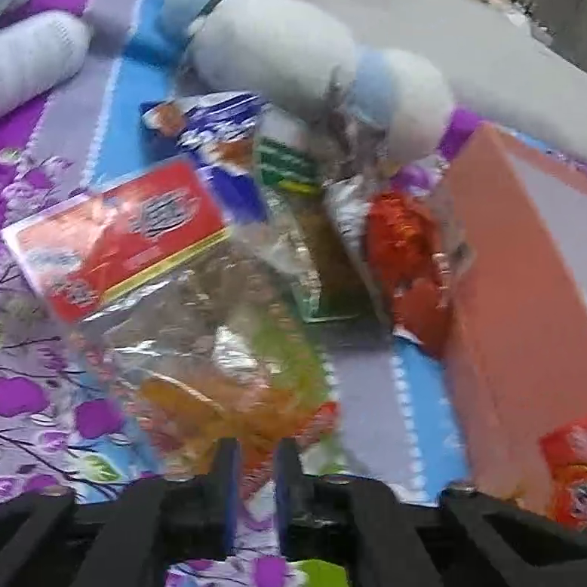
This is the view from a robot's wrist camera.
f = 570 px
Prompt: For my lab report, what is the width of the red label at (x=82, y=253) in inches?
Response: 1.9 inches

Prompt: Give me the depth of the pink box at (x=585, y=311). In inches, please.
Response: 10.5 inches

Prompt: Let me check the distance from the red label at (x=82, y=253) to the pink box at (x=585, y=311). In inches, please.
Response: 10.1 inches

